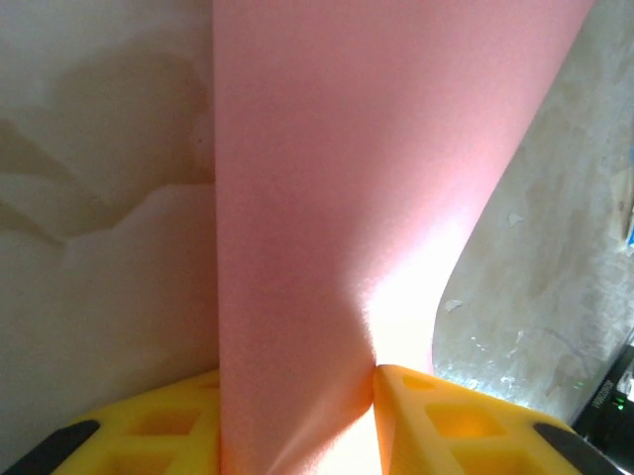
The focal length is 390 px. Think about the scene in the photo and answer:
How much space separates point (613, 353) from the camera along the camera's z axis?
1.242 ft

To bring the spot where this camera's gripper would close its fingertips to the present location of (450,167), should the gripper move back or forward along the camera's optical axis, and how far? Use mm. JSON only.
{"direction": "forward", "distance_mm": 22}

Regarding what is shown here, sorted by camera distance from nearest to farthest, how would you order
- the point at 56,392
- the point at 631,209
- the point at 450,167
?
1. the point at 56,392
2. the point at 450,167
3. the point at 631,209

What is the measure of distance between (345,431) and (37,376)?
67 millimetres

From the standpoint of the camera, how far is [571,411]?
0.316 m

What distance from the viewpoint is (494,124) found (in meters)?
0.133

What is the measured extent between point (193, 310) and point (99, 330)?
18 mm

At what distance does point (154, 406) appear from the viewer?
7.1 cm

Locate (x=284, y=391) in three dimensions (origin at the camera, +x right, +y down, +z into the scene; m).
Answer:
(-0.005, 0.032, 0.082)

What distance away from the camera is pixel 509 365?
0.674 feet

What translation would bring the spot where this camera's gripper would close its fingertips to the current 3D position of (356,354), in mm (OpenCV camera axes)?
(10, -6, 3)

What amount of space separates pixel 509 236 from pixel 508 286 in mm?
26

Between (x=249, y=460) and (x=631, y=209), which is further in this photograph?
(x=631, y=209)

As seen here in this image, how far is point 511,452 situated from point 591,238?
25.0cm

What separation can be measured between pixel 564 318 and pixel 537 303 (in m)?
0.058

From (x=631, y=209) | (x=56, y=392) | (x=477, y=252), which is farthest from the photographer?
(x=631, y=209)

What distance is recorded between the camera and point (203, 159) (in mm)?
76

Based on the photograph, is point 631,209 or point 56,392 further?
point 631,209

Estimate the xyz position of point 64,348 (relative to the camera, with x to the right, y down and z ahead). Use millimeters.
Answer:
(-43, 19, 67)

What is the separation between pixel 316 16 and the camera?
77 millimetres

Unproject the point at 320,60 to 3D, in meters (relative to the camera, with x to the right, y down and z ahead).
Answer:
(0.002, -0.037, 0.079)

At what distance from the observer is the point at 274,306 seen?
8.0cm

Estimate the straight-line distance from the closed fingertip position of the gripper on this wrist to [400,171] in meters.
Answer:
0.057

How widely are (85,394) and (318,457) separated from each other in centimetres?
5.2

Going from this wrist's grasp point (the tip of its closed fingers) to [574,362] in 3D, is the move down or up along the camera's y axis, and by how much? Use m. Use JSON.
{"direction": "down", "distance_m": 0.058}

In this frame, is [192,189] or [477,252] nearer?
[192,189]

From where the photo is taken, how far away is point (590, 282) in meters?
0.272
